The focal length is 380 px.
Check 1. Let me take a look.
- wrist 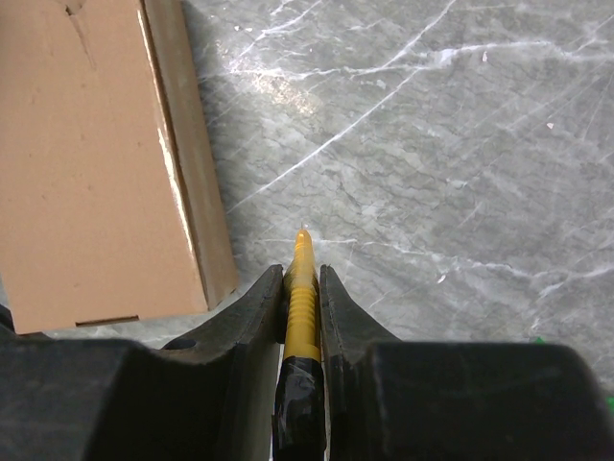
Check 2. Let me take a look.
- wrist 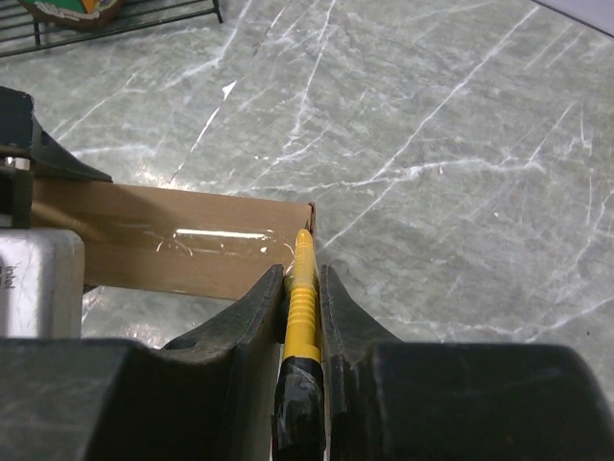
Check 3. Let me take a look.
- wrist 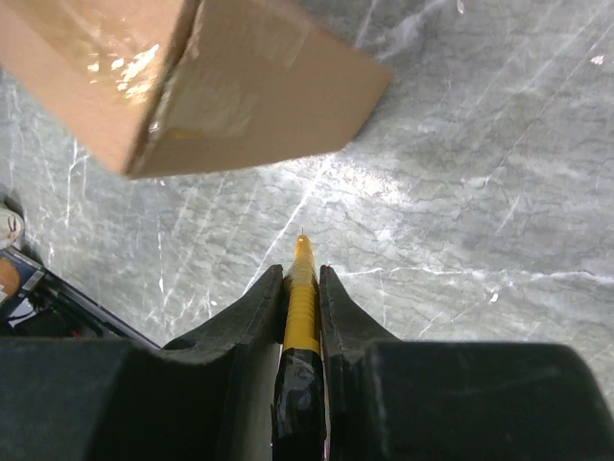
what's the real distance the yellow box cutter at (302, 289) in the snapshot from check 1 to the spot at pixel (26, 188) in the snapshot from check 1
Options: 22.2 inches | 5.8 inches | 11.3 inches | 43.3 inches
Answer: 11.3 inches
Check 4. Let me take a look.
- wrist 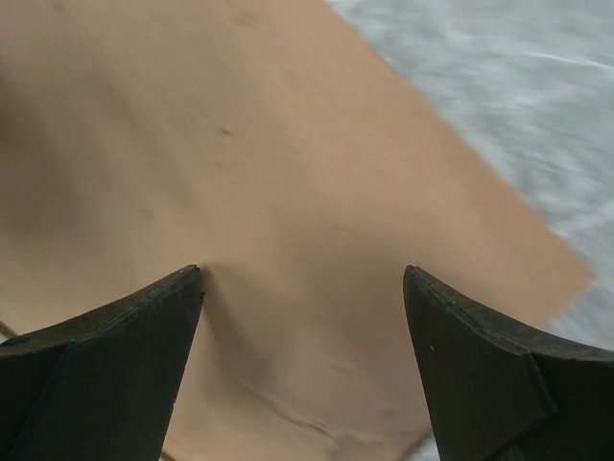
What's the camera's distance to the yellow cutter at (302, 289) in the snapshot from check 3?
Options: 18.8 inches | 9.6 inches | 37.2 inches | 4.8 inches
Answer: 4.8 inches
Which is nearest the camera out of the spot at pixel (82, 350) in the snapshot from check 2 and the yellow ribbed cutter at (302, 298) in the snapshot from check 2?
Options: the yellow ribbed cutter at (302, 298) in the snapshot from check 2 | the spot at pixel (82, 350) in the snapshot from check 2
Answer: the spot at pixel (82, 350) in the snapshot from check 2
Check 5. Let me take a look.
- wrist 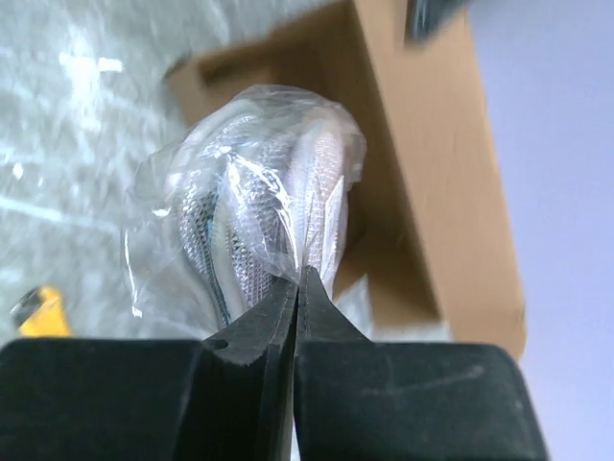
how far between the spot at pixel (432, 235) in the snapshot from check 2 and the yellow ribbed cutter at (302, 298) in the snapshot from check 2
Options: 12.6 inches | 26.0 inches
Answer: 12.6 inches
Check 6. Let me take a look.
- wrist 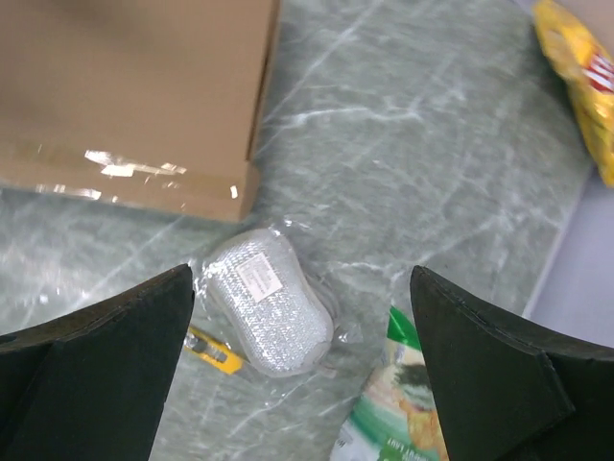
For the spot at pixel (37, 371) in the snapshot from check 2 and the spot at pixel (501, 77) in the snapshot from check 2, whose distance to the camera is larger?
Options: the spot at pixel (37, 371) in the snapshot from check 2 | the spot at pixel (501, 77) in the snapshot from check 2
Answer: the spot at pixel (501, 77) in the snapshot from check 2
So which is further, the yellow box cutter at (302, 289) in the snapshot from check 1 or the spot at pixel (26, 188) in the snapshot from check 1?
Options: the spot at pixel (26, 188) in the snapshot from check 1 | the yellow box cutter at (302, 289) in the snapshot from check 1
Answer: the spot at pixel (26, 188) in the snapshot from check 1
